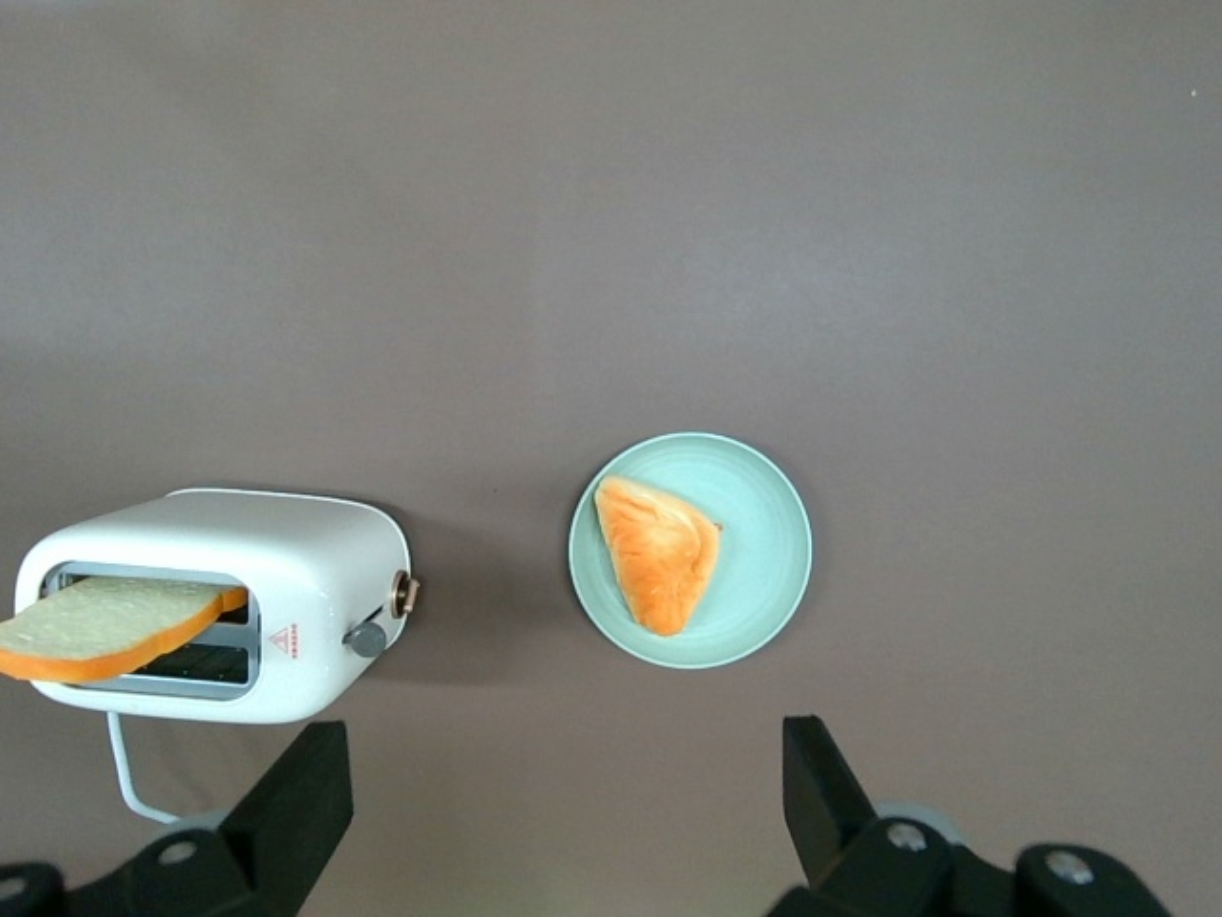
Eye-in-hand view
Input: I'm wondering how far the pale green plate at (776, 556) is from the cream-white toaster at (316, 554). In inches, please.
Output: The actual distance between the cream-white toaster and the pale green plate is close to 14.2in.
Input: Tell me how wide the pale green plate is. In inches, please.
Output: The width across the pale green plate works out to 8.0in.
Input: Tell me how far into the scene the pale green plate sits, measured from the camera. In inches, please.
Output: The pale green plate has a depth from the camera of 24.4in.
